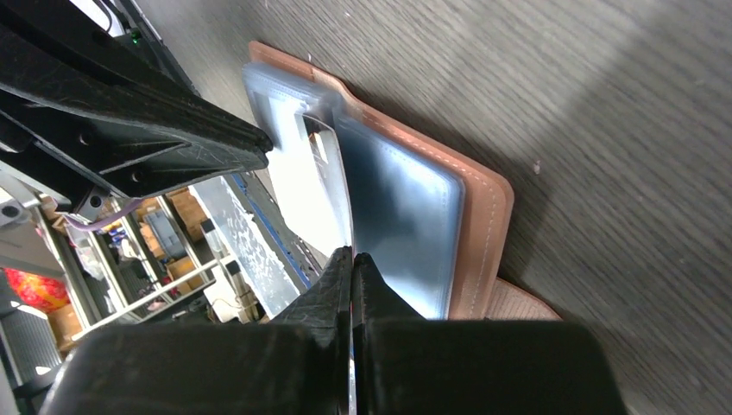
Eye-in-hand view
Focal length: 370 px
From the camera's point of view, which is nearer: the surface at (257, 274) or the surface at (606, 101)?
surface at (606, 101)

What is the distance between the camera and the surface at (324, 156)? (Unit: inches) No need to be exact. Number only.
6

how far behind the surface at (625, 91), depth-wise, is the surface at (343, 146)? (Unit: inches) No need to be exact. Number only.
3

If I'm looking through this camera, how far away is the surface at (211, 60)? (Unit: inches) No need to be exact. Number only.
11

